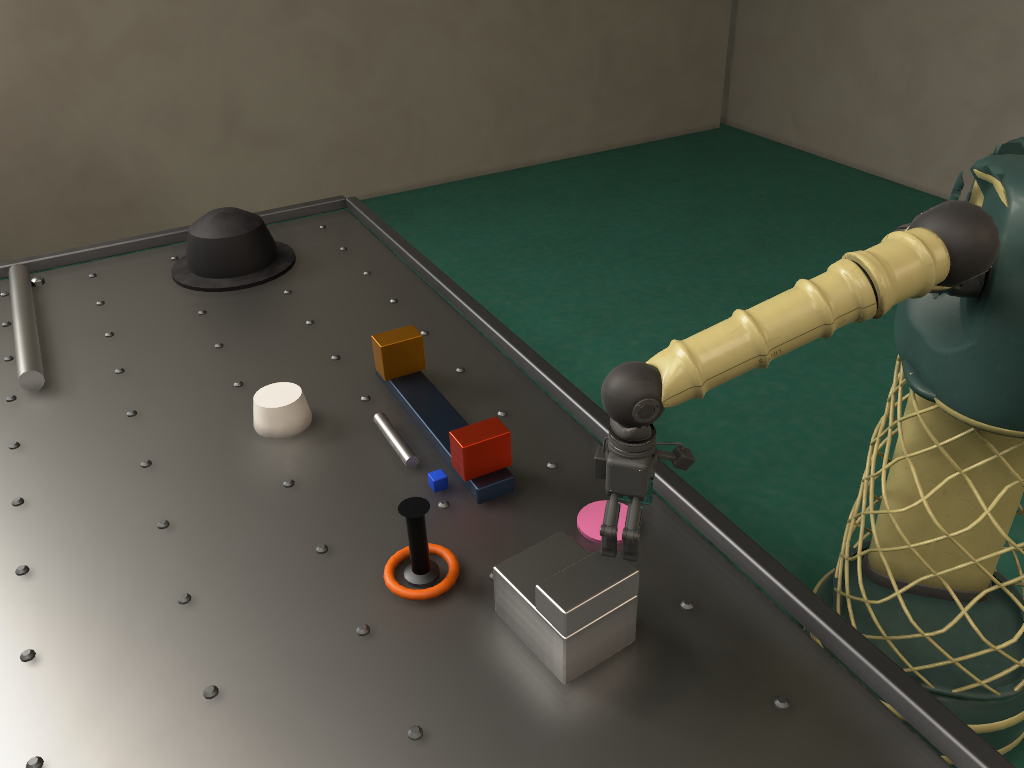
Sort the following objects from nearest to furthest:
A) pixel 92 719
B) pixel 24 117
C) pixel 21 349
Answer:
pixel 92 719 < pixel 21 349 < pixel 24 117

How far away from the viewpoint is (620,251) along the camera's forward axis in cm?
467.7

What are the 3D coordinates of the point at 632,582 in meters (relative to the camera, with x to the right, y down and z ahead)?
(0.173, 0.285, 1.219)

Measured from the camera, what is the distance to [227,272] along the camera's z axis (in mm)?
2420

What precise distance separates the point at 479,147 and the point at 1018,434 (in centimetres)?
458.6

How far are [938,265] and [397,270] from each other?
1651mm

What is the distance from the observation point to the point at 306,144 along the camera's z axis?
5.172 m

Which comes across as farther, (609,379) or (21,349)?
(21,349)

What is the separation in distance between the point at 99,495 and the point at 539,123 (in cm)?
479.0

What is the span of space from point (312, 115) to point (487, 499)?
162.98 inches

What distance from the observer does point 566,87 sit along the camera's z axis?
19.169 feet

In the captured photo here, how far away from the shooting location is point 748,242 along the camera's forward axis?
15.508 ft

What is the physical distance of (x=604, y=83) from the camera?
19.592ft

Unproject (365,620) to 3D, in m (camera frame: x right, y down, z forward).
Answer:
(-0.233, 0.376, 1.350)

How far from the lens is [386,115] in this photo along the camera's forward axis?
17.479ft

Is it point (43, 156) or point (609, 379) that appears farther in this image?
point (43, 156)

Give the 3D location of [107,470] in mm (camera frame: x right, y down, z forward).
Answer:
(-812, 174, 1705)

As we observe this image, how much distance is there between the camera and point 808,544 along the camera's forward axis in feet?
8.821

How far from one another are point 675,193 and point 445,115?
5.146 ft

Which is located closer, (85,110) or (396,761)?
(396,761)

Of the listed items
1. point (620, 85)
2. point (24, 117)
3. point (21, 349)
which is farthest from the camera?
point (620, 85)

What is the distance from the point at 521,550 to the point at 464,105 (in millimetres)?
4596

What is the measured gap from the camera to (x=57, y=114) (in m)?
4.476
